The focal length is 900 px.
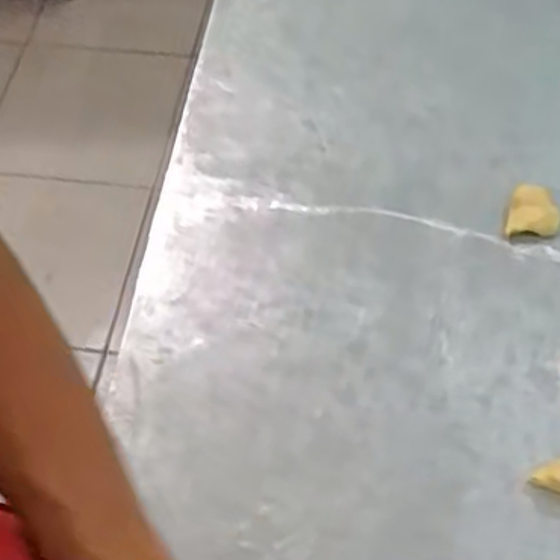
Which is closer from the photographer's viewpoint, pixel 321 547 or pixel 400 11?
pixel 321 547

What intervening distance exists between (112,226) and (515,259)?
128.4 cm

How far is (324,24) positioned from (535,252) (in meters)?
0.29

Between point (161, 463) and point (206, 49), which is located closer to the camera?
point (161, 463)

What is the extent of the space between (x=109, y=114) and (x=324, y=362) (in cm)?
148.4

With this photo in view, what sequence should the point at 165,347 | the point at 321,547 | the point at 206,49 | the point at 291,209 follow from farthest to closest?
the point at 206,49
the point at 291,209
the point at 165,347
the point at 321,547

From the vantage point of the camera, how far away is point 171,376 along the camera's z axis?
2.066ft

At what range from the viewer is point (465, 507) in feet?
1.85

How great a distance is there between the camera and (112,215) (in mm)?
1858

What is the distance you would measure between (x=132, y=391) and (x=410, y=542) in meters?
0.21

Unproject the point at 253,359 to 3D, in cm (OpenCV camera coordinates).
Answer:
(-1.9, 5.7, 64.0)

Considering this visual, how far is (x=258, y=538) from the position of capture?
0.56 metres

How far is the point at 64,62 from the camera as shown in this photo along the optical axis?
2.16 meters

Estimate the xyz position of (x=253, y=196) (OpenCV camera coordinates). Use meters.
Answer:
(-0.021, -0.066, 0.714)

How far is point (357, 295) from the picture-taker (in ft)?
2.17

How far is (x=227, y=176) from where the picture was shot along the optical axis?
73.2 centimetres

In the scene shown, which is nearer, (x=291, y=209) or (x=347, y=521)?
(x=347, y=521)

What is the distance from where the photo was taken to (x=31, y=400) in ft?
1.49

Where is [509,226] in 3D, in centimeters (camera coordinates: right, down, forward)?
(17.4, -4.0, 68.6)

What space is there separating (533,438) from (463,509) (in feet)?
0.23

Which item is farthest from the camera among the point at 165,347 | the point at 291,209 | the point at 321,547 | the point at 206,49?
the point at 206,49

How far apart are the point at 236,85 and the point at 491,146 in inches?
8.75

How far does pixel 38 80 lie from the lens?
202.3 centimetres
